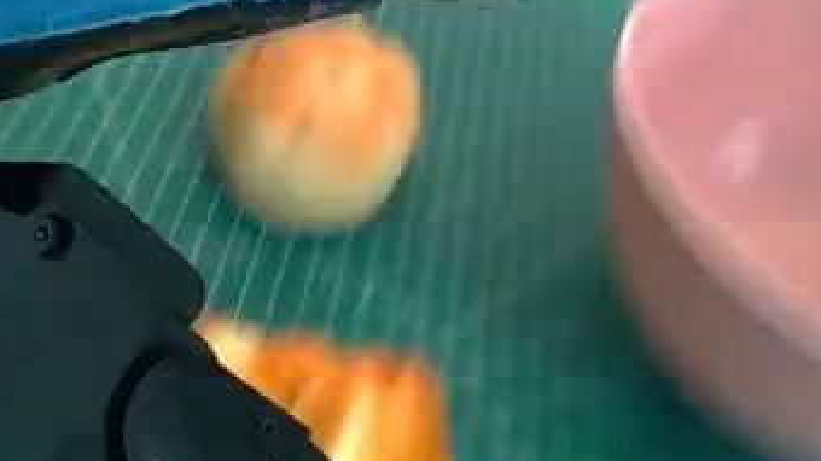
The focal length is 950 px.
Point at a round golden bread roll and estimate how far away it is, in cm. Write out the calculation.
Pixel: (312, 107)
Edge pixels: (214, 142), (422, 112)
Size in the image = sqrt((422 - 214)**2 + (142 - 112)**2) = 210 px
True size ~ 7.1 cm
Depth = focal length * true size / size in the image = 950 * 7.1 / 210 = 32.1 cm
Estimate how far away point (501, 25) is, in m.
0.43
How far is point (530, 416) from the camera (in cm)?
29.3
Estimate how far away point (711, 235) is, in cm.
22.9
